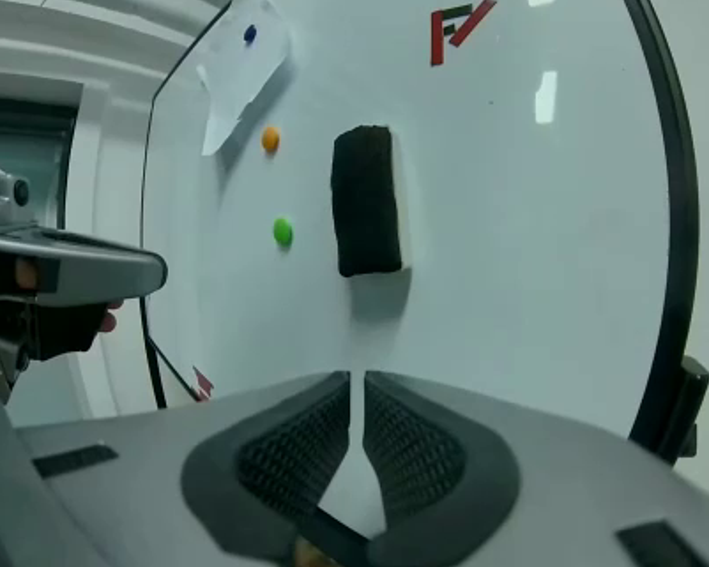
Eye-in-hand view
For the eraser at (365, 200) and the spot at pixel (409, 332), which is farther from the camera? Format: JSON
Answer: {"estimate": "spot at pixel (409, 332)"}
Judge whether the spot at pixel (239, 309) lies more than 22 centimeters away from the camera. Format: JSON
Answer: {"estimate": true}
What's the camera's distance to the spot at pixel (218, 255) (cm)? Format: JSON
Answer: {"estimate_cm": 40.5}
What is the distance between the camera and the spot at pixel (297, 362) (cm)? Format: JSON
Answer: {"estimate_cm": 30.8}
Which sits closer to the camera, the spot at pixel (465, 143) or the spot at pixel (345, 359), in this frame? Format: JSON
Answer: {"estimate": "spot at pixel (465, 143)"}
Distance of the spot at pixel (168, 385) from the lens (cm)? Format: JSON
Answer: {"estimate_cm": 88.3}
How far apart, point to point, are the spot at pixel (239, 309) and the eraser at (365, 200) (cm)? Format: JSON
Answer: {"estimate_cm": 28.2}
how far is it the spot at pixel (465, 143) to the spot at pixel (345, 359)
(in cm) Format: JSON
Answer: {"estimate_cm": 21.6}
